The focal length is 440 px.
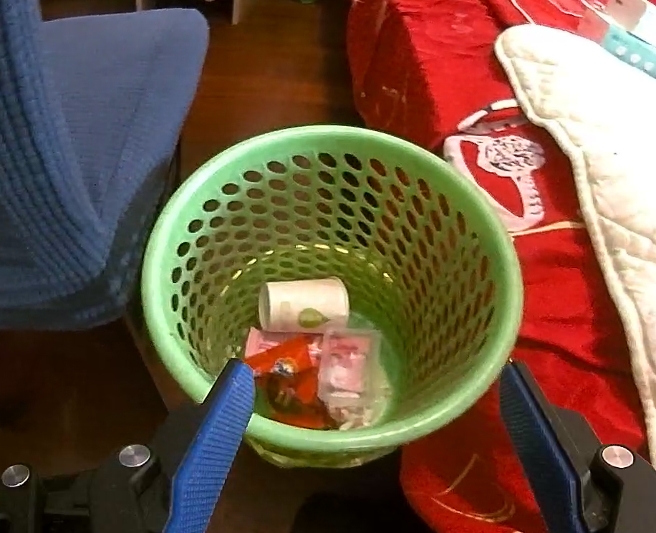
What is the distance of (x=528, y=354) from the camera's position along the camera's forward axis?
0.911ft

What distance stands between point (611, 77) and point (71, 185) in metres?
0.507

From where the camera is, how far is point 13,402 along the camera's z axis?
0.590 m

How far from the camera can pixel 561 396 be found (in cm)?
25.1

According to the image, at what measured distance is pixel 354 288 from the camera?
523 mm

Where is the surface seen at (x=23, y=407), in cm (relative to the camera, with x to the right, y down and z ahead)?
(-52.2, 23.9, 59.2)

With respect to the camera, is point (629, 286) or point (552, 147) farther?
point (552, 147)

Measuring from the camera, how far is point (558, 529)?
0.063m

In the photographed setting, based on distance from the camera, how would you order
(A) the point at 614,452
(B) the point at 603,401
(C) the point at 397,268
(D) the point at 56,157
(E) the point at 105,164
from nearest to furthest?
(A) the point at 614,452 < (D) the point at 56,157 < (B) the point at 603,401 < (E) the point at 105,164 < (C) the point at 397,268

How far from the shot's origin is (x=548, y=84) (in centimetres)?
38.2

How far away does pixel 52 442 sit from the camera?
1.891 ft

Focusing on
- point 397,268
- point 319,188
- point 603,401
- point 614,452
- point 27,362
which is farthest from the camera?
point 27,362

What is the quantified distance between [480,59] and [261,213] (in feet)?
1.064

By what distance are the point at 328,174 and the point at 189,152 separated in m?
0.676

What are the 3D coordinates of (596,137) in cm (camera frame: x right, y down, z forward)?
(22.3, -10.8, 31.0)

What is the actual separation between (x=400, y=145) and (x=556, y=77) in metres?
0.195

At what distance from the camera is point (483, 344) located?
0.980 feet

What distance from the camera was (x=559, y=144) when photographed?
1.071 ft

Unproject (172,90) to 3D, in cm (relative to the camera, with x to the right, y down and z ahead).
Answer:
(-16.4, -17.8, 41.3)

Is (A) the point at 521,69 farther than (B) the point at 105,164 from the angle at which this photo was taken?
Yes

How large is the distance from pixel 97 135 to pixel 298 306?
0.261 meters

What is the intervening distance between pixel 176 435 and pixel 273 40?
55.44 inches
